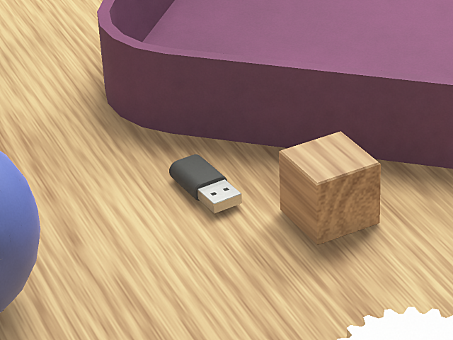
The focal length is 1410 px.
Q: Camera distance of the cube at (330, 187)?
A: 19.2 inches.
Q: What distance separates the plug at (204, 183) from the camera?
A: 20.6 inches.
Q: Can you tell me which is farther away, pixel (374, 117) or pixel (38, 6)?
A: Pixel (38, 6).
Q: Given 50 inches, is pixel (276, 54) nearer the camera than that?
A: Yes.
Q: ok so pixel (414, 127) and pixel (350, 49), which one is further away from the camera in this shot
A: Pixel (350, 49).
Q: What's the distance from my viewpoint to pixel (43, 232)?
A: 20.2 inches.
